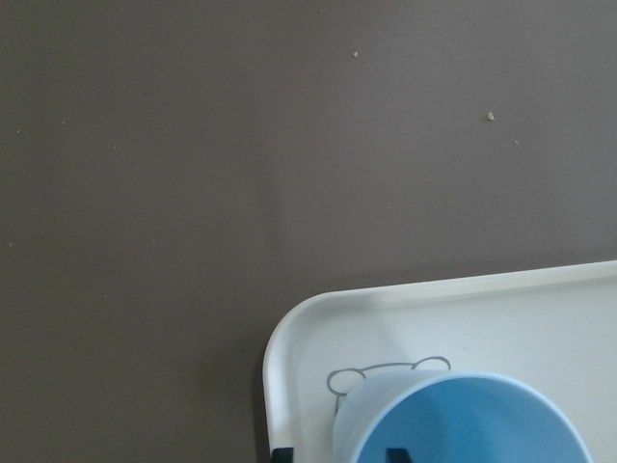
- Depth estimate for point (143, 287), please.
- roughly 21 cm
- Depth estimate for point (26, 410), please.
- roughly 20 cm
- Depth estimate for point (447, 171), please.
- roughly 23 cm
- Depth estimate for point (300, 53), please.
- roughly 24 cm
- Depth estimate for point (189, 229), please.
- roughly 22 cm
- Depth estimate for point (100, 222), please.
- roughly 21 cm
